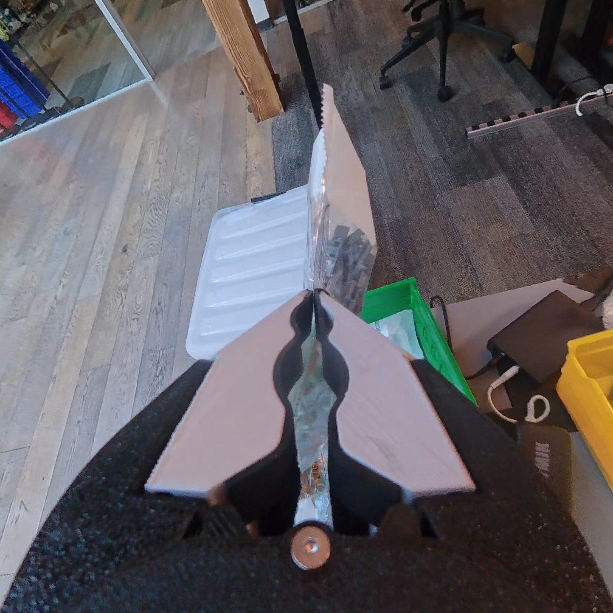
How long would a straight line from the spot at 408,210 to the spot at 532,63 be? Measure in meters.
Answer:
~0.977 m
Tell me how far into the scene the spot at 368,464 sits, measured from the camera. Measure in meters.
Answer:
~0.066 m
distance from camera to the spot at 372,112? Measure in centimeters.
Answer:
~194.1 cm
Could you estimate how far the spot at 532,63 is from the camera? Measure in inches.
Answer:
~65.5 in
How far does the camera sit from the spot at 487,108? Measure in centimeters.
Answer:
~167.0 cm
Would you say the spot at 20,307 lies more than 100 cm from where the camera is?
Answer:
yep
